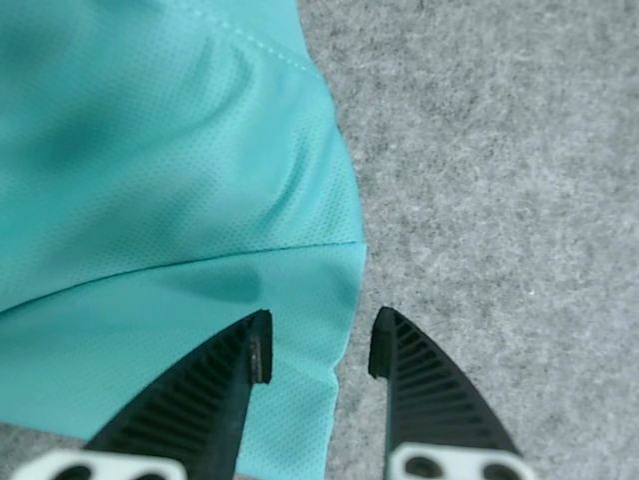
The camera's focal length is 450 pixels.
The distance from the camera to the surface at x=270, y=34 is 5in.
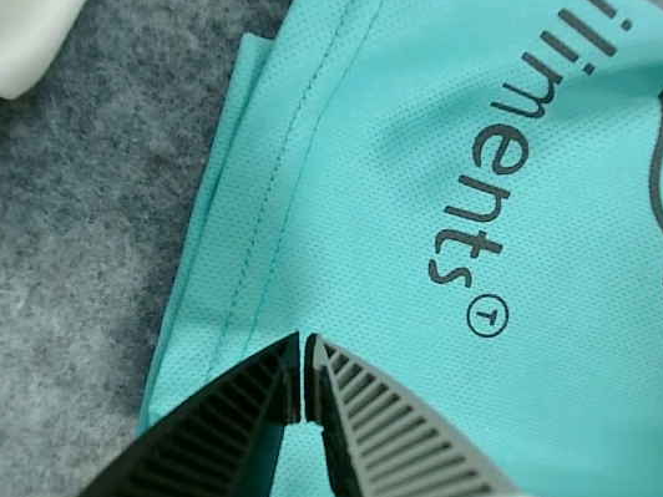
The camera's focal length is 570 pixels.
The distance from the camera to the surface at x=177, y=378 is 5in.
